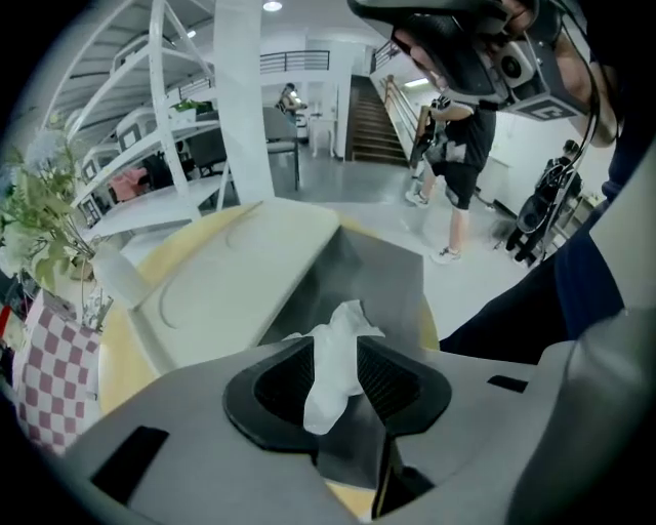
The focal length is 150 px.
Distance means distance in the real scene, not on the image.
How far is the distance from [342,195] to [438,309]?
1330 millimetres

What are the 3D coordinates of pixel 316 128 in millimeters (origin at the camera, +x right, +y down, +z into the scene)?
(-329, -2549, 2445)

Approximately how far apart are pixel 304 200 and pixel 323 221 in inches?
54.16

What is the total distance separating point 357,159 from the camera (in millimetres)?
2513

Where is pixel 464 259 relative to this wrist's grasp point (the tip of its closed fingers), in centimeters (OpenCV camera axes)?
(109.0, -6.3, 96.3)

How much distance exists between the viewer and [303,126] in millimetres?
4272

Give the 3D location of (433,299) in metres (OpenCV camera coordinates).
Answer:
(0.609, 0.238, 0.841)

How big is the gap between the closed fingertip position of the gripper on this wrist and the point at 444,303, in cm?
101.4

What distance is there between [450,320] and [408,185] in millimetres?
1832

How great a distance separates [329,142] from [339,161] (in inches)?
32.13

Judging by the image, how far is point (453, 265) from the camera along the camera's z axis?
1.024m

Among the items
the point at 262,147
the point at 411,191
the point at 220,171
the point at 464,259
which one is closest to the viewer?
the point at 262,147

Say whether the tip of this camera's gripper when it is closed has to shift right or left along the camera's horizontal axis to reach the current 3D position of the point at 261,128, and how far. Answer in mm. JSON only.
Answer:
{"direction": "left", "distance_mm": 514}

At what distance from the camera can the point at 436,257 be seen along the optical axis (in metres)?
1.039

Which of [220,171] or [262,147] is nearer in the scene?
[262,147]

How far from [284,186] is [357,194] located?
0.826 m

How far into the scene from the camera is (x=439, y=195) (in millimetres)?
1820

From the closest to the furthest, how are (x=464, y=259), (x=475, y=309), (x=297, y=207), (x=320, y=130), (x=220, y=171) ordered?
(x=297, y=207) → (x=475, y=309) → (x=464, y=259) → (x=220, y=171) → (x=320, y=130)

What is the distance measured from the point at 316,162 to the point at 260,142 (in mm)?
1648

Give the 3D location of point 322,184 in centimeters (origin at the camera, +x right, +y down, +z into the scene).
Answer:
(-12.8, -90.5, 170.9)

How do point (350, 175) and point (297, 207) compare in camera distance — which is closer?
point (297, 207)

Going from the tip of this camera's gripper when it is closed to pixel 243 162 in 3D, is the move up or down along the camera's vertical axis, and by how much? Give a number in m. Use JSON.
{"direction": "up", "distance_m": 0.716}

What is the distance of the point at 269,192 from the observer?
1.157 meters

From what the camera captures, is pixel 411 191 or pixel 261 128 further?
pixel 411 191

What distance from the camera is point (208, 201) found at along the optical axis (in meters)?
1.321

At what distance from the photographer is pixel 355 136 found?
8.825 ft

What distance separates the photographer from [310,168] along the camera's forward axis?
2082 millimetres
